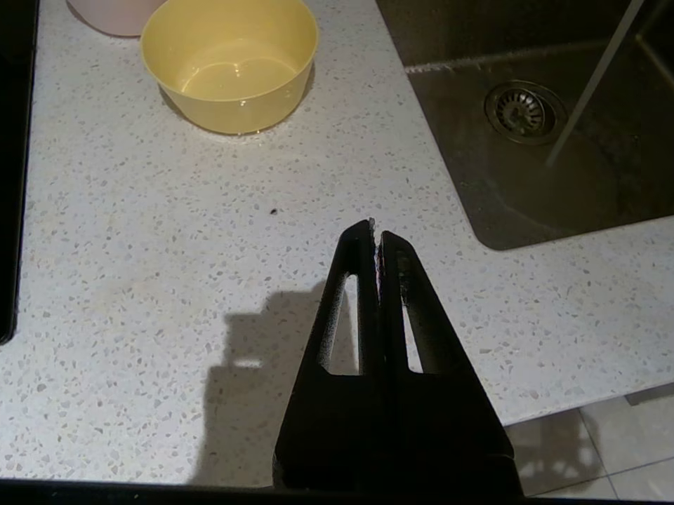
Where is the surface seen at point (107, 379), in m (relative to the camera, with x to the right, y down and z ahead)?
(-0.128, 0.071, 0.249)

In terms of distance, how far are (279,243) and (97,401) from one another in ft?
0.45

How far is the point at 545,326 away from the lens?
0.908ft

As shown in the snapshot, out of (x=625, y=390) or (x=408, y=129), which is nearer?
(x=625, y=390)

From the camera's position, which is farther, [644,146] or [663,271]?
[644,146]

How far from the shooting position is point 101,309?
266mm

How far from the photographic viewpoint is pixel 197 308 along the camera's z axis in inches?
10.58

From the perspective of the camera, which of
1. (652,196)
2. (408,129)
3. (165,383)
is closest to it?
(165,383)

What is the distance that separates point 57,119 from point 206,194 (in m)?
0.13

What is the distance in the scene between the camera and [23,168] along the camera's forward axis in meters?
0.30

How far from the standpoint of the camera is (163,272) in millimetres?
277

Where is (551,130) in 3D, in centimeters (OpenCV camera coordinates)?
(28.5, -16.2, 61.1)

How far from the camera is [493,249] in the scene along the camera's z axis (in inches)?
11.96

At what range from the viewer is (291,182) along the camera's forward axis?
309 millimetres

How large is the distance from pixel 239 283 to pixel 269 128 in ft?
0.39

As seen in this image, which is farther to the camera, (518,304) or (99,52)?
(99,52)

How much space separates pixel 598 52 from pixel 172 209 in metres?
0.68

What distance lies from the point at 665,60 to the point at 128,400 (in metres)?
0.80

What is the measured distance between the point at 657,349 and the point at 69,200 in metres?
0.38

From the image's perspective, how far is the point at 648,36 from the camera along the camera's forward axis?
26.62 inches

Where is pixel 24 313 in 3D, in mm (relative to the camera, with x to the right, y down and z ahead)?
(-184, 36, 262)

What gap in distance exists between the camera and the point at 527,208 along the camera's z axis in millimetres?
559

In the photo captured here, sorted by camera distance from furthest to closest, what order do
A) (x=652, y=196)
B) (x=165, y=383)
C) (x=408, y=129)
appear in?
(x=652, y=196) > (x=408, y=129) > (x=165, y=383)
